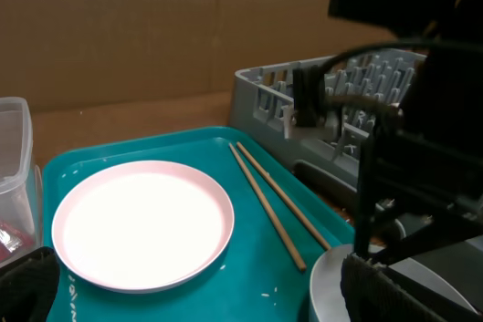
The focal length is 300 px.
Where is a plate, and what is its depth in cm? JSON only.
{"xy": [142, 222], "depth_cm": 32.4}
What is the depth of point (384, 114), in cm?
18.3
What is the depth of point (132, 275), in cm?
26.7
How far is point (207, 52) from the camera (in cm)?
62.0
